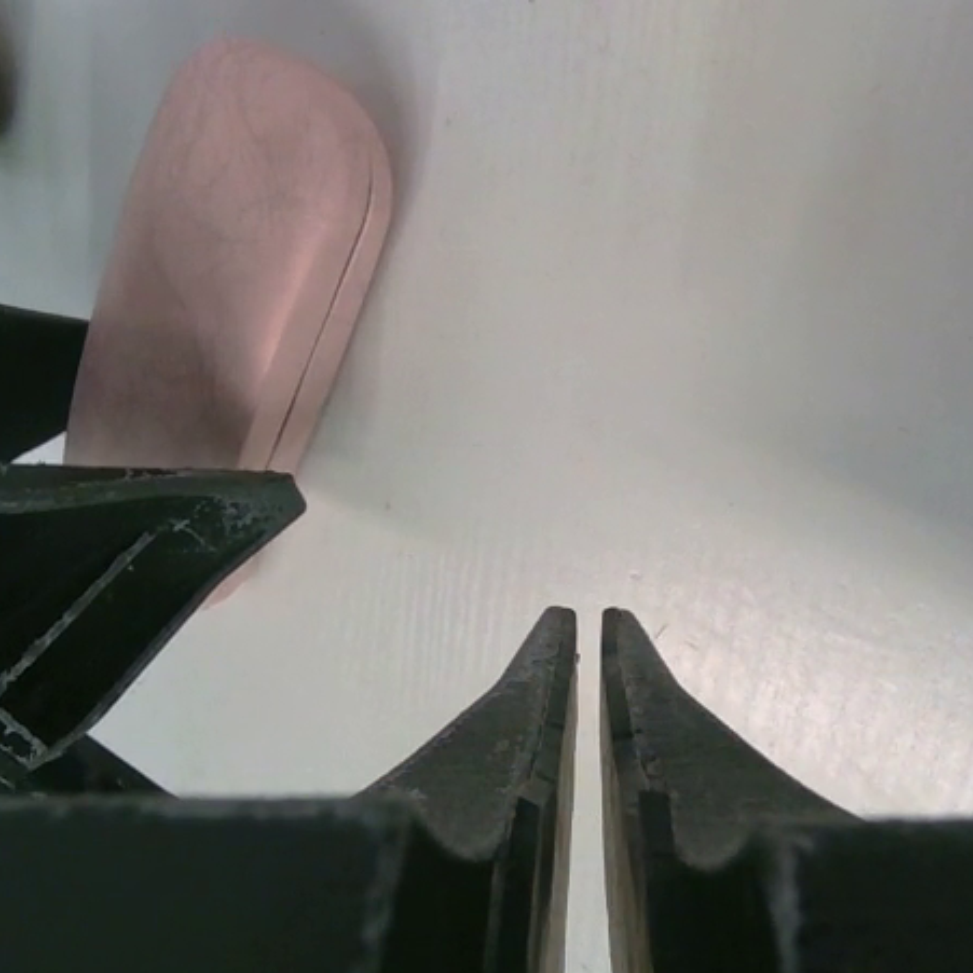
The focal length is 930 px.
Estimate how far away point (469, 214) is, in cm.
21.4
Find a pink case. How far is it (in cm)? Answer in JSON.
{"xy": [240, 259], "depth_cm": 21.1}
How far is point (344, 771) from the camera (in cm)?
27.1
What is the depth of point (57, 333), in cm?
25.3
